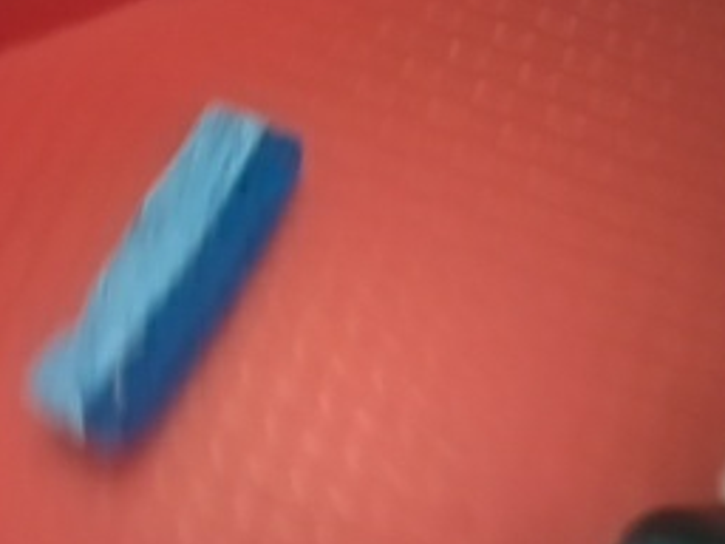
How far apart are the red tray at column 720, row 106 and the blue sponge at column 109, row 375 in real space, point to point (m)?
0.151m
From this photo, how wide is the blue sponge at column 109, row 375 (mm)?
25mm
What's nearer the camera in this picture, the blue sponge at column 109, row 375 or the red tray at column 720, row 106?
the blue sponge
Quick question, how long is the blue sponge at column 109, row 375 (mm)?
73mm
